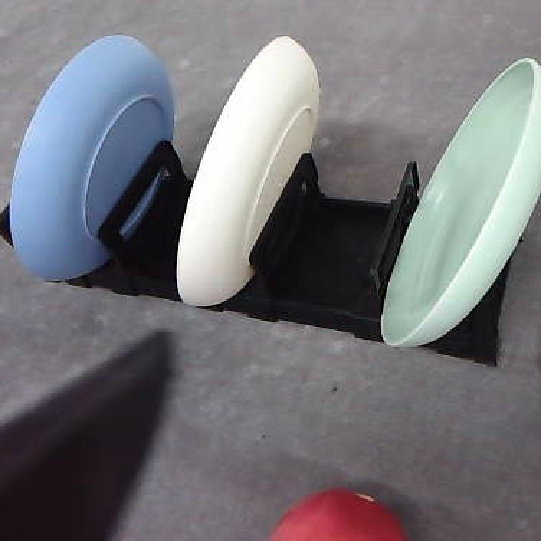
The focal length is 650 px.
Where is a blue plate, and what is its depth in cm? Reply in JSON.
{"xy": [104, 112], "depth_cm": 45.5}
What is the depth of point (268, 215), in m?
0.460
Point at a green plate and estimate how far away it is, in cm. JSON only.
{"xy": [494, 141], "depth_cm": 46.0}
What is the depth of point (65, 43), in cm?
84.8
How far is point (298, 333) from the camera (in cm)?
48.8
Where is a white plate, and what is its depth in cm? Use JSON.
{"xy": [264, 131], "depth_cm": 39.6}
